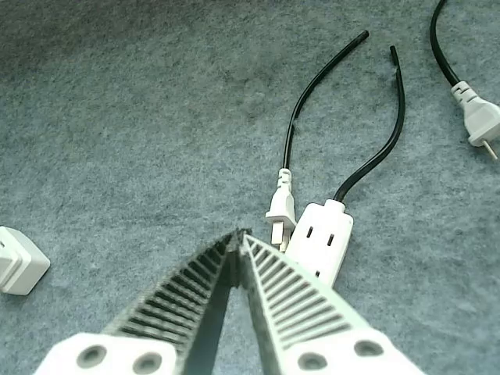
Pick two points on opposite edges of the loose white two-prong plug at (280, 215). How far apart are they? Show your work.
Physical span ≈ 4.1 cm
Endpoints: (277, 182), (283, 247)
Span in pixels = √((283 - 277)² + (247 - 182)²) = 65 px
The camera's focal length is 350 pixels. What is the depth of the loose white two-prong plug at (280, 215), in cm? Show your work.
Distance from the camera = focal length · physical span / span in pixels = 350 · 4.1 / 65 = 22.1 cm
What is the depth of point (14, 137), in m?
0.318
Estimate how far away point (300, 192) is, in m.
0.226
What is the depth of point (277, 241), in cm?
19.8
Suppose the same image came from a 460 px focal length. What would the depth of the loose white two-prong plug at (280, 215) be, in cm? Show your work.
Distance from the camera = focal length · physical span / span in pixels = 460 · 4.1 / 65 = 29.0 cm
